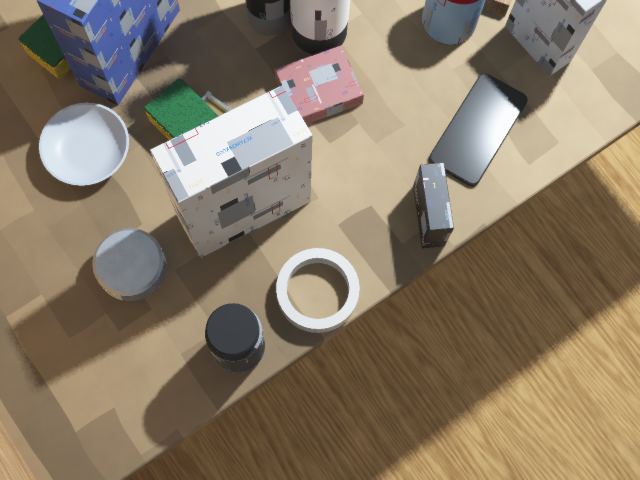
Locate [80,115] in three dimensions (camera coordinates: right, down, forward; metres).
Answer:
(-0.307, -0.160, 1.191)

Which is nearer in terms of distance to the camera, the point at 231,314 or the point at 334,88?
the point at 231,314

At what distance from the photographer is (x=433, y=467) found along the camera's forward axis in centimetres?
173.0

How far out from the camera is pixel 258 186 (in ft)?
3.375

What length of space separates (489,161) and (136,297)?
475mm

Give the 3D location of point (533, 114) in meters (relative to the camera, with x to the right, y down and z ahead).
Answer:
(0.280, -0.165, 1.218)

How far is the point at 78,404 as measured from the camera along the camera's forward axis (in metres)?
1.097

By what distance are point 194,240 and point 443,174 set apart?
1.002 ft

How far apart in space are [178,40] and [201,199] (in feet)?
1.154

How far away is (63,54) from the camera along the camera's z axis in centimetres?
118.7

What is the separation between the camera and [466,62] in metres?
1.238

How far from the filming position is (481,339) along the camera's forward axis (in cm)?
180.2

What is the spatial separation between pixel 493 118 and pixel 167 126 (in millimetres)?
419

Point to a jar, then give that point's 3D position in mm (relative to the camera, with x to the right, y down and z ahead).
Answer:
[235, 337], at (-92, 106, 1013)

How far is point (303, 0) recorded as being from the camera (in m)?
1.119

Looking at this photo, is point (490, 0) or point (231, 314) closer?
point (231, 314)

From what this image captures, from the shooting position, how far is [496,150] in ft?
3.915

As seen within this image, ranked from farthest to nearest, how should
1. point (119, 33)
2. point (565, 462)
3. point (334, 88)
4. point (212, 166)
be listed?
1. point (565, 462)
2. point (334, 88)
3. point (119, 33)
4. point (212, 166)

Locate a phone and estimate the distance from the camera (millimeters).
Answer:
(478, 129), 1201 millimeters
